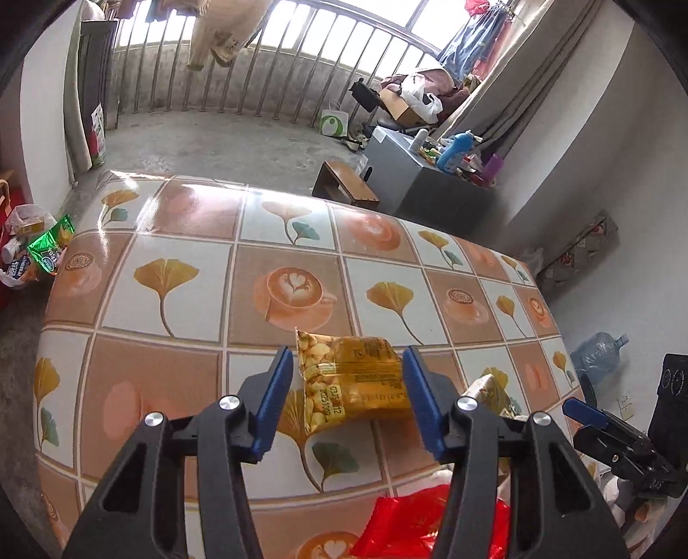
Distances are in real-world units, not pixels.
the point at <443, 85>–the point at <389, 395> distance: 1537 millimeters.
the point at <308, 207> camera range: 276 millimeters.
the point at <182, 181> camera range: 235 millimeters.
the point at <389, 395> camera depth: 152 millimeters.
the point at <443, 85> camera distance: 1031 millimeters.
